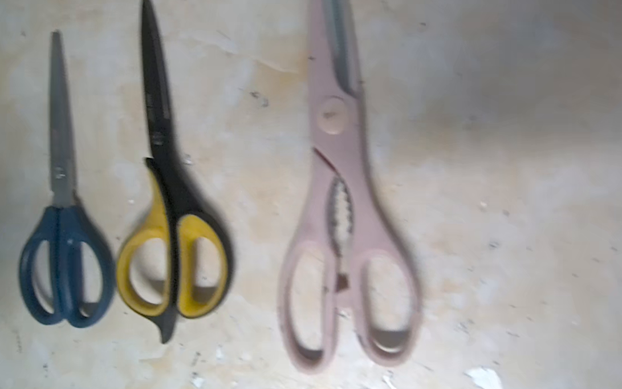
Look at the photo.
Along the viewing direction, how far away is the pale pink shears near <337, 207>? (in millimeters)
Approximately 197 mm.
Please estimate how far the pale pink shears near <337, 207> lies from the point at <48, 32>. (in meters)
Roughly 0.203 m in a straight line.
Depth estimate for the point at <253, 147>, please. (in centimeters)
I'd estimate 20.6 cm.
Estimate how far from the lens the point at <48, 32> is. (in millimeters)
Its depth is about 234 mm.
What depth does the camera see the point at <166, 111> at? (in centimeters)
21.3 cm, roughly.
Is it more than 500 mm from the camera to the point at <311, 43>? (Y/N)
N
